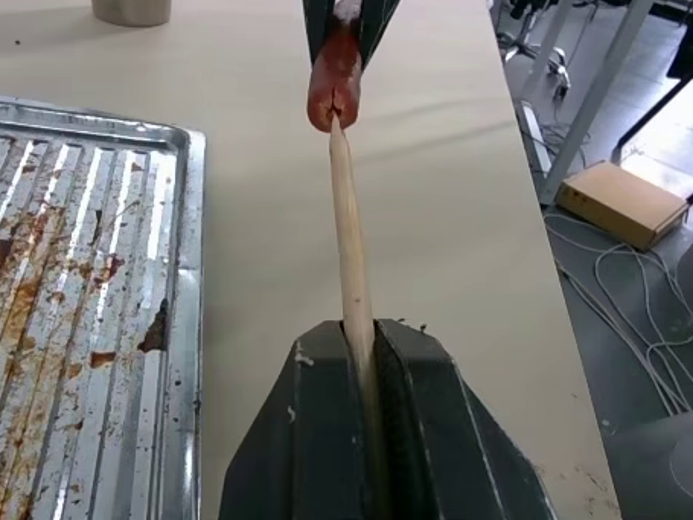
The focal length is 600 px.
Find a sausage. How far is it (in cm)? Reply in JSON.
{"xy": [337, 69], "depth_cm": 16.9}
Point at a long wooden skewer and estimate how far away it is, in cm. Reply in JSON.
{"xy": [357, 310], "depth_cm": 10.0}
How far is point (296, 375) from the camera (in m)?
0.076
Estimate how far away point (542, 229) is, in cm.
26.4
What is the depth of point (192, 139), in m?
0.254
